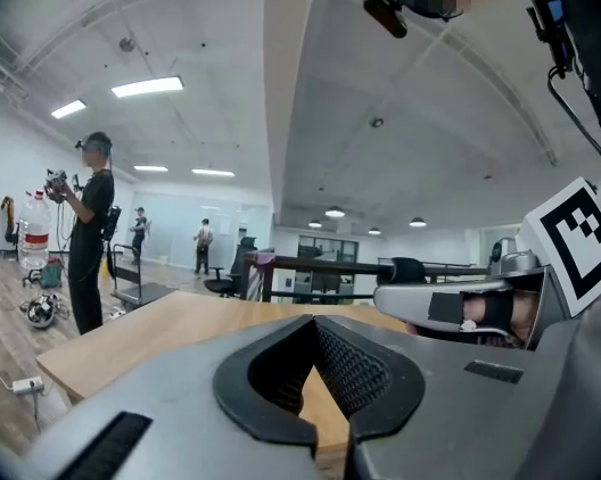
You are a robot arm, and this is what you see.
pixel (225, 204)/pixel (281, 84) closer to camera:
pixel (281, 84)
pixel (304, 162) camera distance (m):
4.06
pixel (281, 84) ↔ pixel (208, 189) distance (m):
5.12
depth gap pixel (208, 189) vs pixel (451, 178) (m):
1.85
est. distance pixel (340, 181) to pixel (225, 204) (m):
3.69
